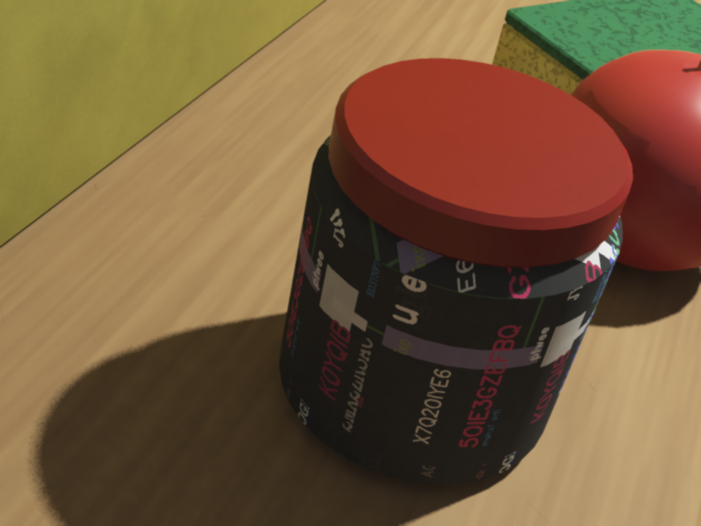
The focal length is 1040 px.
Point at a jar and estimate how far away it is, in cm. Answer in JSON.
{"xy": [448, 267], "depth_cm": 24.6}
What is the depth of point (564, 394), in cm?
33.5
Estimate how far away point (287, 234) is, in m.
0.375
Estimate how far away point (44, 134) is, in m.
0.338
